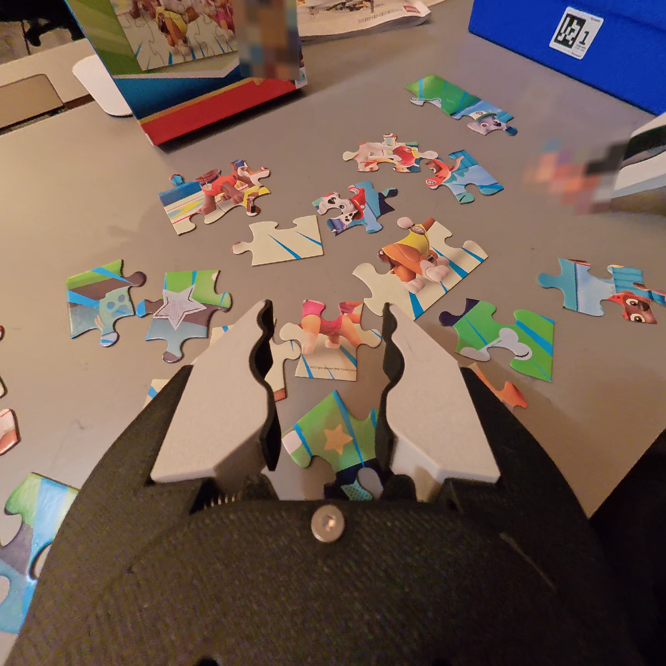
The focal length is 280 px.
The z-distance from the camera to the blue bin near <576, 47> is 0.29 m.
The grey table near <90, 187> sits 0.27 m from the camera.
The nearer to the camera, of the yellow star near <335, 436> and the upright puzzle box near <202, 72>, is the yellow star.
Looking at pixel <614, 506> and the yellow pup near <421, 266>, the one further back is the yellow pup near <421, 266>.
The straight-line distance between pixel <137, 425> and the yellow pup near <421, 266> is 0.20 m.
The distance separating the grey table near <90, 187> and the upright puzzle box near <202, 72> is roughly 0.15 m.
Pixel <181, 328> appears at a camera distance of 0.20 m.
